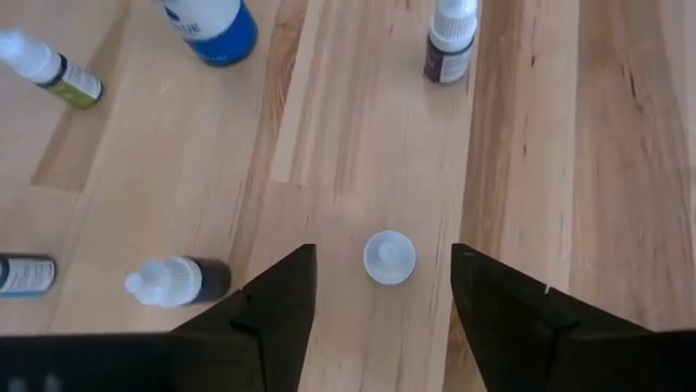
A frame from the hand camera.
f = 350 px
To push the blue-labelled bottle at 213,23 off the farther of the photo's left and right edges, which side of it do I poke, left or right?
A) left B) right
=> A
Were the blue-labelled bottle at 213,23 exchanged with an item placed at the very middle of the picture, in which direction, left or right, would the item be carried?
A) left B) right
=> A
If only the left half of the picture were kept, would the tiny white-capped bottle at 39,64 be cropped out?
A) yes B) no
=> B
